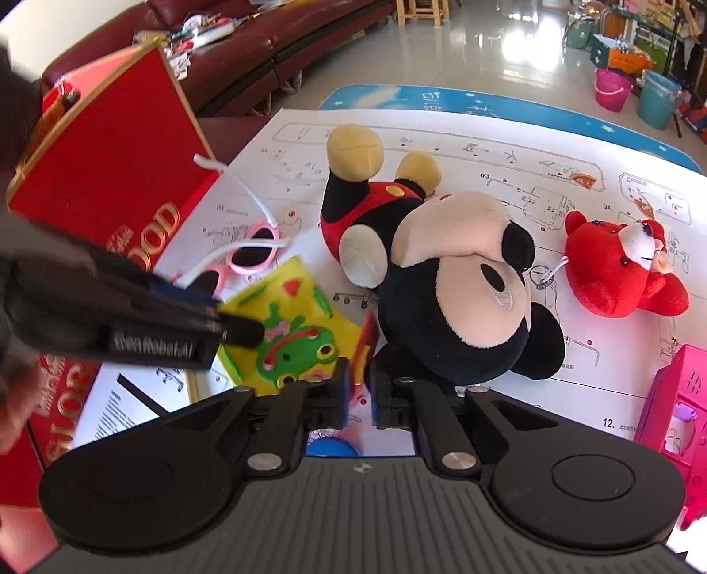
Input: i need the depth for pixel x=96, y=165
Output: Estimated at 0.213 m.
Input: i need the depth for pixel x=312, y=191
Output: Estimated at 0.327 m.
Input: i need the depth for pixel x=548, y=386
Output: Estimated at 0.189 m.
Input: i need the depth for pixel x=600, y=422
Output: Estimated at 0.166 m.
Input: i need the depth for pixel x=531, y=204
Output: Estimated at 0.268 m.
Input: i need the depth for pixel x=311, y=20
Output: Estimated at 1.281 m.
